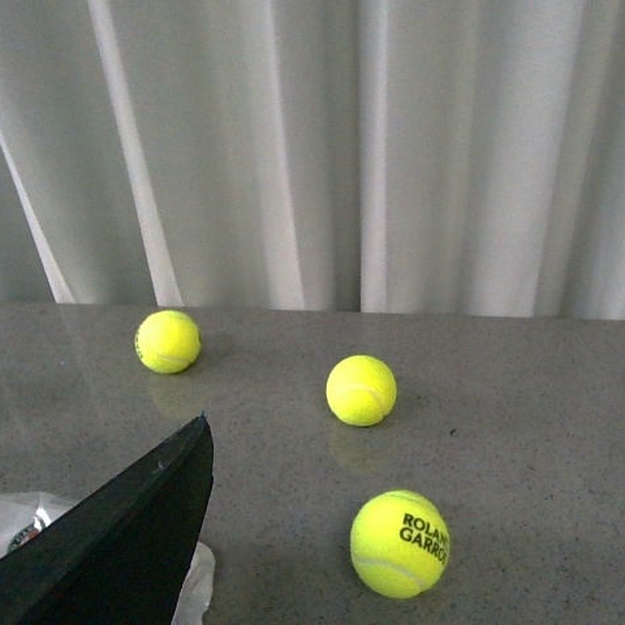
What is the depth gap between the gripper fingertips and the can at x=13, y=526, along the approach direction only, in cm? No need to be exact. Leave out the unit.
13

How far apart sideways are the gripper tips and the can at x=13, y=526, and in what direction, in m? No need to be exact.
left: 0.23

